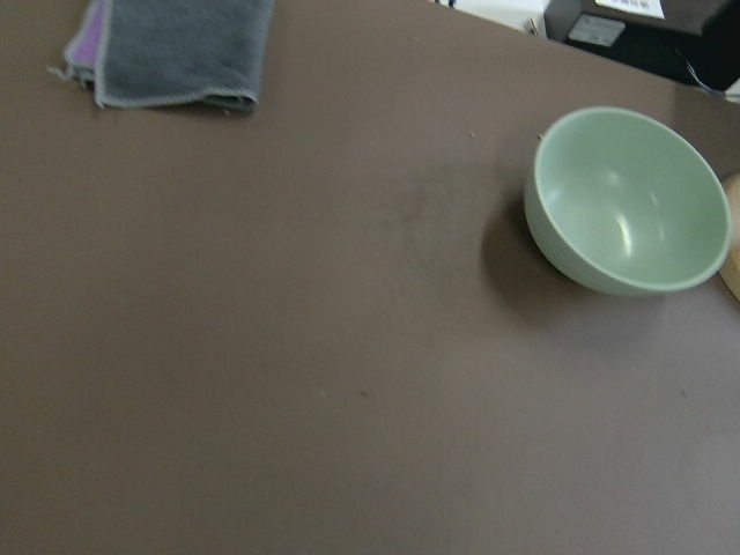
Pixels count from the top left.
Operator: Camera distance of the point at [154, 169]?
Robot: 33.3cm
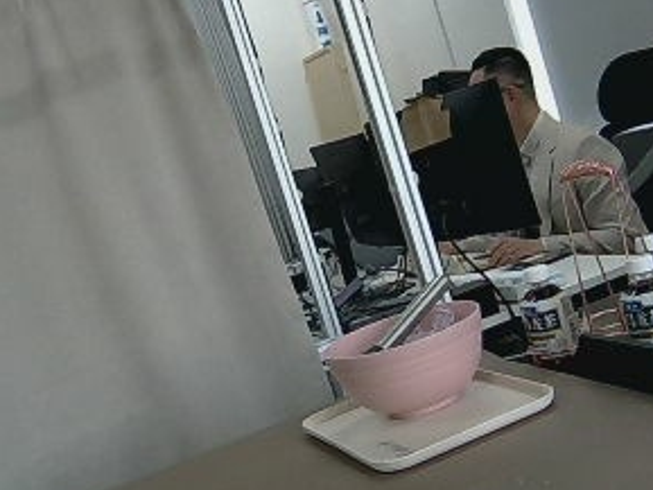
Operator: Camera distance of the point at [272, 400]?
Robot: 202.6cm
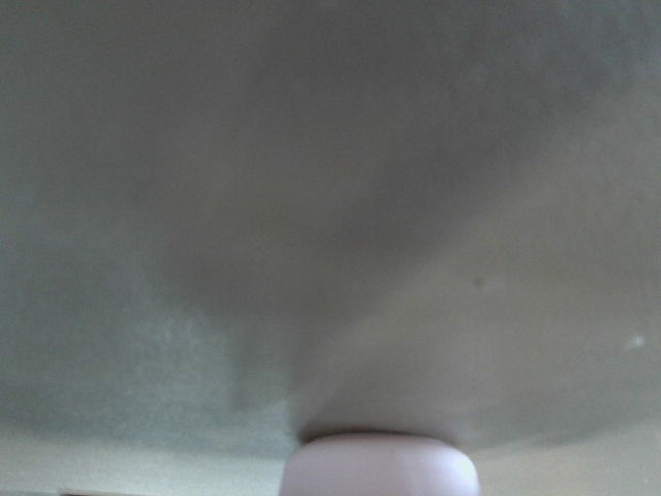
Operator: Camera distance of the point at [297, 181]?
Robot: 4.7cm
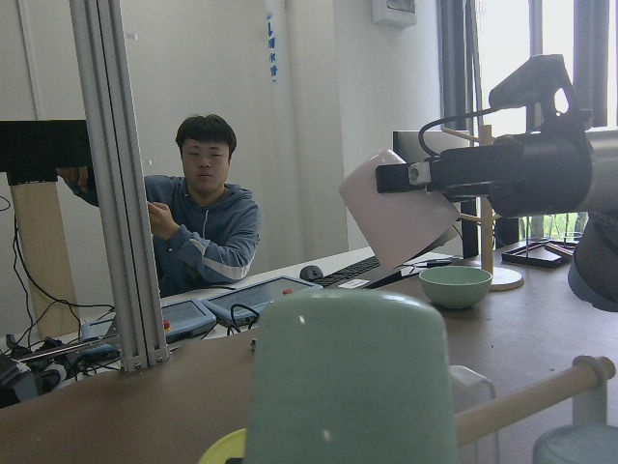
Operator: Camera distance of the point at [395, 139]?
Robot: 102.7cm
